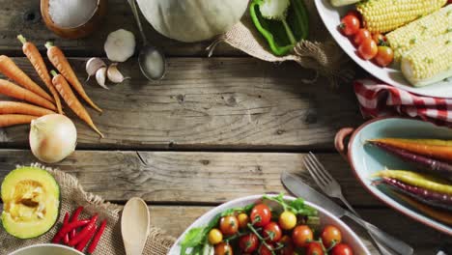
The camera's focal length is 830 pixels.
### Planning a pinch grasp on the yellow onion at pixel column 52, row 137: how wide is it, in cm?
Close to 7.7 centimetres.

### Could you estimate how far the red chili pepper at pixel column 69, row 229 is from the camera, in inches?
Depth: 50.4 inches.

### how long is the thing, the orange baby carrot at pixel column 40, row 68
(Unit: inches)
5.5 inches, roughly.

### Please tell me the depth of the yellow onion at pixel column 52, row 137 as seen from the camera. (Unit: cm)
127.9 centimetres from the camera.

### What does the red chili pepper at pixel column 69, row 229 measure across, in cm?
Maybe 1.1 centimetres.

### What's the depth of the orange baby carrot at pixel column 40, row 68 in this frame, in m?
I'd estimate 1.334 metres.

